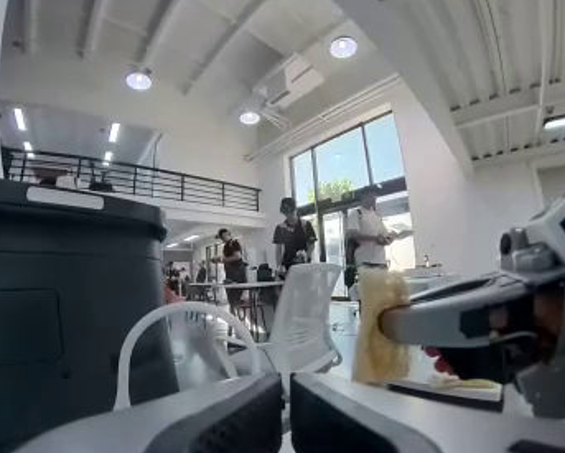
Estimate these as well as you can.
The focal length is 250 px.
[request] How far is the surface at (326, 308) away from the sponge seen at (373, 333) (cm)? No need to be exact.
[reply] 115 cm
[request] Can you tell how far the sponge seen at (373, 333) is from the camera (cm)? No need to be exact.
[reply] 16 cm
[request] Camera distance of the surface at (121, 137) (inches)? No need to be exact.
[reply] 211 in
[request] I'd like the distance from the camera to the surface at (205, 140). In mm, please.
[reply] 6613 mm
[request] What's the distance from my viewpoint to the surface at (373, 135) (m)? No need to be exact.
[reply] 5.53 m
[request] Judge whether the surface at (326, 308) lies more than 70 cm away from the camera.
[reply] yes
